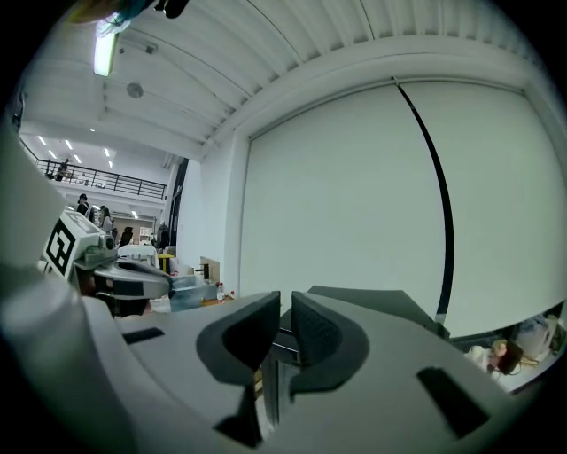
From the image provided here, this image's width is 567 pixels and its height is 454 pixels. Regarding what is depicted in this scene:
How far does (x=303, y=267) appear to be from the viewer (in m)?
1.02

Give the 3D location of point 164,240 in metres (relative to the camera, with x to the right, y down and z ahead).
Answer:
(-4.827, 0.548, 4.172)

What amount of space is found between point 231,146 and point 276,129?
618 mm

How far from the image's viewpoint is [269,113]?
126.1 centimetres

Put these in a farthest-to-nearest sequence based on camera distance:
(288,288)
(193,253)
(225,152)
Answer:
1. (193,253)
2. (225,152)
3. (288,288)

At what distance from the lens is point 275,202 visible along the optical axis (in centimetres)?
125.1

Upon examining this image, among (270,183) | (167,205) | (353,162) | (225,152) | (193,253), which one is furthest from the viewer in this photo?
(167,205)

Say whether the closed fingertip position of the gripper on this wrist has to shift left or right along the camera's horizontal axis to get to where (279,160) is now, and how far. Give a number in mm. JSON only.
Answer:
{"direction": "left", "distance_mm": 69}

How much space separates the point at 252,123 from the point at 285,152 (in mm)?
713

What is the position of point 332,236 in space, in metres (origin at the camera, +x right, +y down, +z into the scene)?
(0.323, 0.067, 0.920)

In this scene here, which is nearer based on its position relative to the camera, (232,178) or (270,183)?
(270,183)

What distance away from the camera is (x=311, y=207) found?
3.389ft

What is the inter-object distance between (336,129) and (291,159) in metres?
0.48

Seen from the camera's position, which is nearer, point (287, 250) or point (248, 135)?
point (287, 250)

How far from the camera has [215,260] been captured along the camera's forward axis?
140.8 centimetres

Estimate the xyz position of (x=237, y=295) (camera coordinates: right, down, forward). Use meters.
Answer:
(-0.561, 0.786, 1.381)

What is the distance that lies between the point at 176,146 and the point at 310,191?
249.0 cm

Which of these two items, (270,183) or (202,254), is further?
(202,254)

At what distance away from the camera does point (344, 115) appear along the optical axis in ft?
3.01

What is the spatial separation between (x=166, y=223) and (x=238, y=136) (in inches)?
236.18

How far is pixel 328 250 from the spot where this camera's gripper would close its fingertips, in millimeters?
883

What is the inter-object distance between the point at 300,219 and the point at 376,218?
0.56 metres

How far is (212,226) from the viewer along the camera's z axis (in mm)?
1533

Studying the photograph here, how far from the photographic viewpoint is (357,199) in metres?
0.84

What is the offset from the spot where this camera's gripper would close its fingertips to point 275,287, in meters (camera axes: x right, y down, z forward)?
(-0.093, 0.500, 1.045)

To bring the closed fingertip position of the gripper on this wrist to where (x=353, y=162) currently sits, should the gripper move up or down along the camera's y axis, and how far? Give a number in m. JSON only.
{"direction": "up", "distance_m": 0.522}

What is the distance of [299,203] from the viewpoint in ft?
3.61
